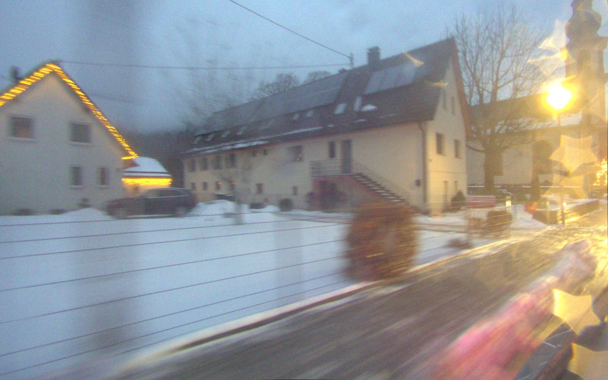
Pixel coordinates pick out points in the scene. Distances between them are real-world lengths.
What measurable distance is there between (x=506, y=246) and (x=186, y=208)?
14936 millimetres

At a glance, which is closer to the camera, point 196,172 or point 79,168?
point 79,168

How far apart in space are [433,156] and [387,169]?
99.4 inches

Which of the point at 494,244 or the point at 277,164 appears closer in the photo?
the point at 494,244

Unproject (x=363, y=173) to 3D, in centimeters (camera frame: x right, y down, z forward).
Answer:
(385, -76, 1897)

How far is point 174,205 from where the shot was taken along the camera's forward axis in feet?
56.5

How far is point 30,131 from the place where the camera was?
18233 millimetres

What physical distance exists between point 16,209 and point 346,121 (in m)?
19.6

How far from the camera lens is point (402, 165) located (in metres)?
17.5

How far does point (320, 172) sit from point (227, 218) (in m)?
10.0

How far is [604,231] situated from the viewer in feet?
32.6

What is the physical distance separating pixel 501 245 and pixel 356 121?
504 inches

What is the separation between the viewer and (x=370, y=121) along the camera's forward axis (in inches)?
719

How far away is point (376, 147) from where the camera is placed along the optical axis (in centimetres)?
1852

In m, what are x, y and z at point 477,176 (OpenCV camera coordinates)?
(26.86, -1.44, 47.56)

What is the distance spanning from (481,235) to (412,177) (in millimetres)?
8805

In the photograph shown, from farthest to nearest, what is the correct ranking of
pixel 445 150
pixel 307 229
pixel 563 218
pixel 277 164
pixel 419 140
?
pixel 277 164
pixel 445 150
pixel 419 140
pixel 563 218
pixel 307 229

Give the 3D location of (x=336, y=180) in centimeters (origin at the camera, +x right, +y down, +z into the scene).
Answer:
(235, -38, 2041)

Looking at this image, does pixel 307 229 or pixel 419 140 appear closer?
pixel 307 229

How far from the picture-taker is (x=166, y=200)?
16.9 meters

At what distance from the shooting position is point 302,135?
849 inches

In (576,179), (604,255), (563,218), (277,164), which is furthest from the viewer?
(576,179)

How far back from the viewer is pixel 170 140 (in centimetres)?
1061
